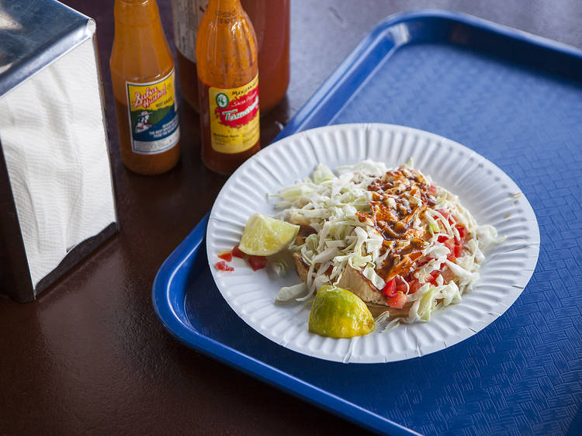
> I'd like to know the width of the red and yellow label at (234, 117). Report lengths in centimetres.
It's about 5.0 cm across.
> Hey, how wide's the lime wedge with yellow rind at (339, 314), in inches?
roughly 1.7 in
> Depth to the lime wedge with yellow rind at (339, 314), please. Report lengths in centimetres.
Its depth is about 71.0 cm.
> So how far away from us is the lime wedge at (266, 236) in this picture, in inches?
30.2 in from the camera.
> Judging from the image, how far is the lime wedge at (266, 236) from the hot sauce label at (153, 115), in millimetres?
Around 127 mm.
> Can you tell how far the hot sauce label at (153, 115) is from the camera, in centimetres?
Roughly 80.3 cm from the viewpoint.
